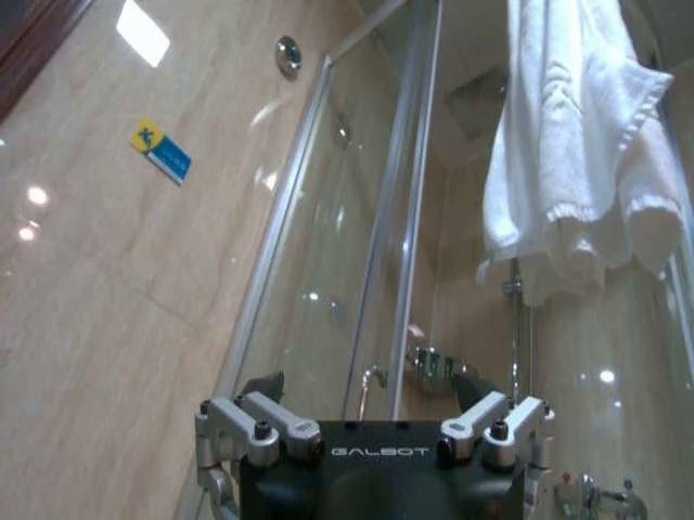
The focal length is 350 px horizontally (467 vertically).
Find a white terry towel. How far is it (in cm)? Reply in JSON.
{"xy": [581, 194], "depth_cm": 46.5}
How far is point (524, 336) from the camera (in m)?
1.224
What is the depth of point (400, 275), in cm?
62.1
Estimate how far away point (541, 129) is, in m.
0.520
